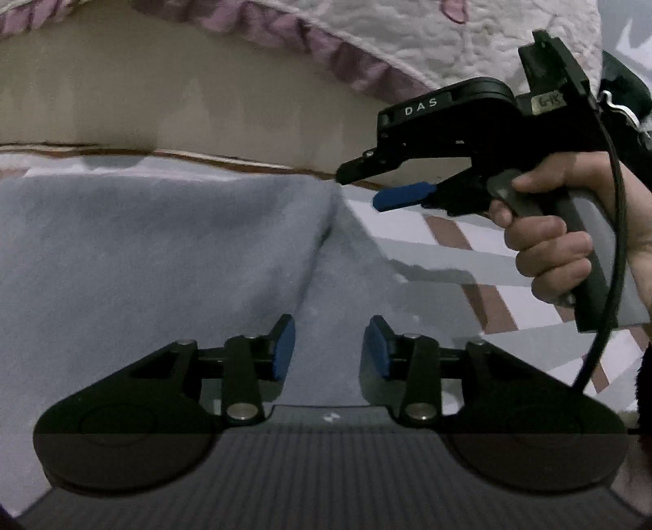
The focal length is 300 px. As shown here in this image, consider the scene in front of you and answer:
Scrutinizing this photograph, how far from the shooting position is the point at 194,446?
0.05 m

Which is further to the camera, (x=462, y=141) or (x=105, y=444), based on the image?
(x=462, y=141)

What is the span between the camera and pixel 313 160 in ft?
1.25

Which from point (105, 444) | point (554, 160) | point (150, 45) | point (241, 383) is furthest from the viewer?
point (150, 45)

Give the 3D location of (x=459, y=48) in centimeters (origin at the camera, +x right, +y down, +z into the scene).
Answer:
(15.7, -26.4, 28.4)

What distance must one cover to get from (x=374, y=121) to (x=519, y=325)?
337mm

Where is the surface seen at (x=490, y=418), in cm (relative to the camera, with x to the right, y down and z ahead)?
(3.5, 3.4, 5.4)

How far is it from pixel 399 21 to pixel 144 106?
0.31 meters

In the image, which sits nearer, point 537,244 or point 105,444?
point 105,444

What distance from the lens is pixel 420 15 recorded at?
25.1 centimetres

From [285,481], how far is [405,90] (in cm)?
38.1

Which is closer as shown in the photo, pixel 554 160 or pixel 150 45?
pixel 554 160

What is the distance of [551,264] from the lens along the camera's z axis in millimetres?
139

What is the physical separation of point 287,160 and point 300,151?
0.068ft

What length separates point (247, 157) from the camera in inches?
14.10

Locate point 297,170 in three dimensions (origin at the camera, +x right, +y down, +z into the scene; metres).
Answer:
(-0.046, -0.121, 0.387)

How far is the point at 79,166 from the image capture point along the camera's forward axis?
0.928ft

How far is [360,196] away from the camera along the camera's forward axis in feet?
1.42

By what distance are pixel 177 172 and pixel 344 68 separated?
0.776 feet

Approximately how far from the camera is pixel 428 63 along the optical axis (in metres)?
0.30

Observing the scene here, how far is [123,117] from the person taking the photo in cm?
27.1

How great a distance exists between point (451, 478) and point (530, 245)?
15.2 cm

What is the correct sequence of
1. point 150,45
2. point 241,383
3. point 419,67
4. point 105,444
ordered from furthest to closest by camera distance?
point 419,67
point 150,45
point 241,383
point 105,444
